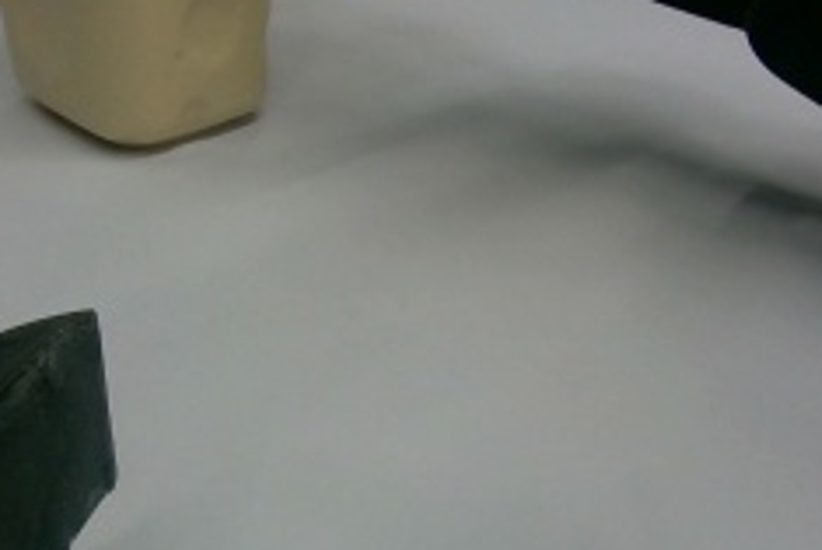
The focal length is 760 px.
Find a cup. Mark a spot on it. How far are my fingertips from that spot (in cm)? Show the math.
Where the fingertips would meet: pixel (477, 366), depth ≈ 11.4 cm
Cup: pixel (134, 8), depth ≈ 25.8 cm
Forward = object depth − fingertip depth = 25.8 − 11.4 = 14.4 cm
Right of the fingertips ≈ -10.5 cm
Down from the fingertips ≈ -11.2 cm
Straight-line distance = √(forward² + right² + down²) = √(14.4² + (-10.5)² + (-11.2)²) = 21.0 cm
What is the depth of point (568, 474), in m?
0.196
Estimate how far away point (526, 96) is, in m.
0.400
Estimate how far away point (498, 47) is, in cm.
45.8
